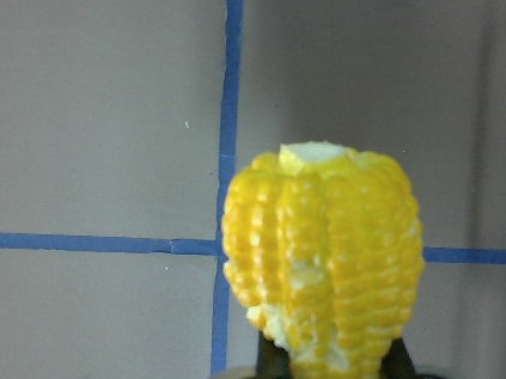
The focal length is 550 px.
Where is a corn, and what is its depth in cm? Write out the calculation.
Pixel: (322, 228)
Opposite edges: (231, 285), (416, 285)
Size in the image = 416 - 231 = 185 px
Real size ≈ 4.4 cm
Distance = focal length · real size / size in the image = 550 · 4.4 / 185 = 13.1 cm
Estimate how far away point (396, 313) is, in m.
0.128
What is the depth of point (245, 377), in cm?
11.8
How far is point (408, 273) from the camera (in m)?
0.129
